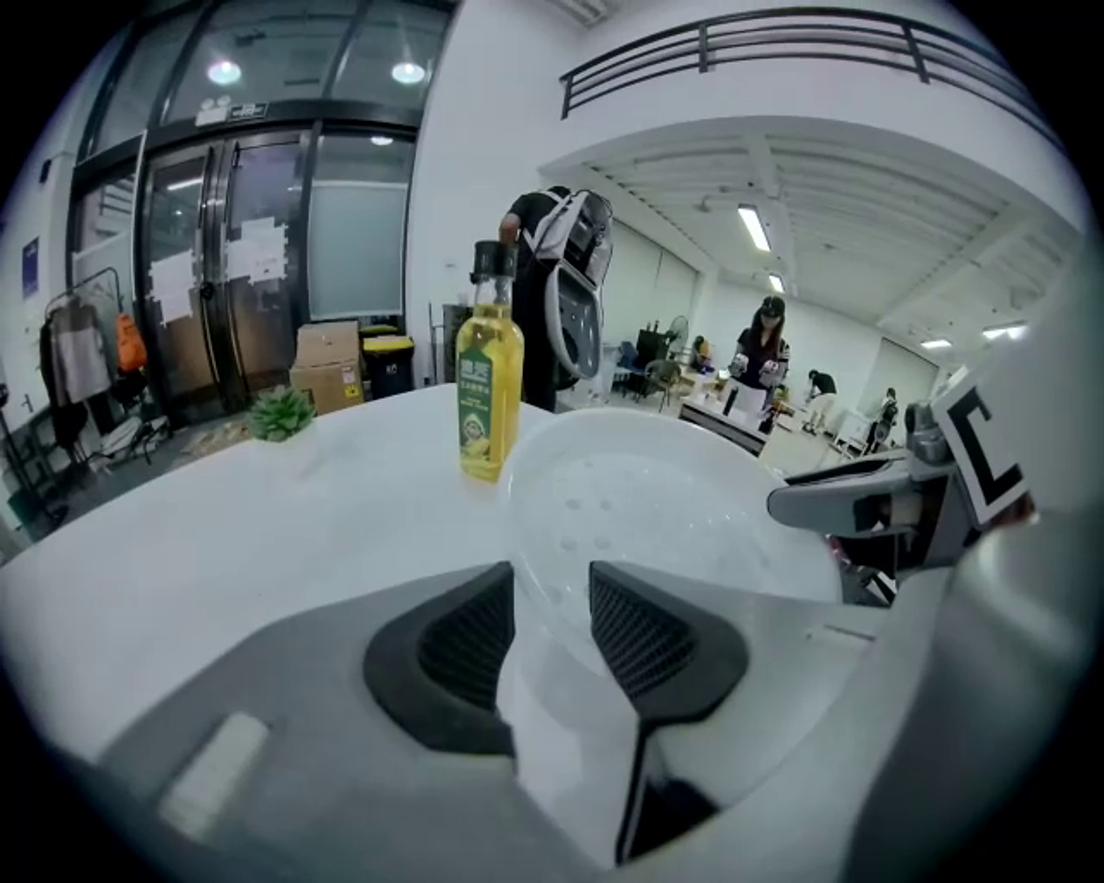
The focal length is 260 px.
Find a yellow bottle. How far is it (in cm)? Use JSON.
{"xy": [489, 342], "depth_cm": 19.1}
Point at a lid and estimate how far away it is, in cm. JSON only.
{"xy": [495, 259], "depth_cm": 16.9}
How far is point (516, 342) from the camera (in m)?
0.202
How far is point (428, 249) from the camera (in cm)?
183.2
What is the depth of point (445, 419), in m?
0.357
